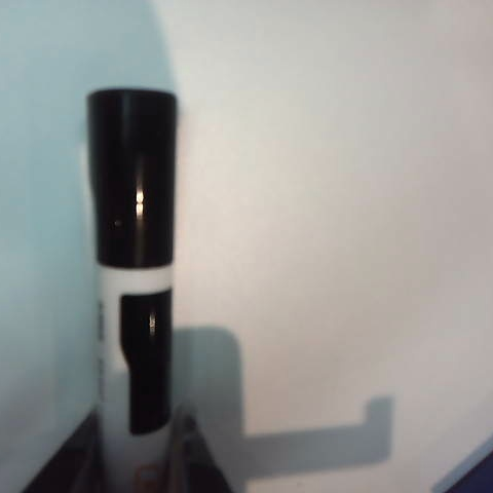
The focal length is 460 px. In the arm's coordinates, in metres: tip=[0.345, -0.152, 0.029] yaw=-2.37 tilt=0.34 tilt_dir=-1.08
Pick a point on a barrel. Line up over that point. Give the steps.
Barrel: at (134, 308)
Where the gripper would land: (136, 434)
Gap right in the picture ≈ 0.000 m
Gap up in the picture ≈ 0.028 m
Picture right, in the arm's axes = (cos(yaw), sin(yaw)) = (cos(-2.37), sin(-2.37)) = (-0.717, -0.697)
Picture up, in the arm's axes = (-sin(yaw), cos(yaw)) = (0.697, -0.717)
Move = gap right * picture right + gap up * picture up = 0.000 * (-0.717, -0.697) + 0.028 * (0.697, -0.717) = (0.020, -0.020) m
Target = tip + move = (0.345, -0.152) + (0.020, -0.020) = (0.365, -0.172) m
Length of the move = sqrt(0.020^2 + (-0.020)^2) = 0.028 m
Lined up before moving (within 0.02 m)? 0.028 >= 0.02, so no
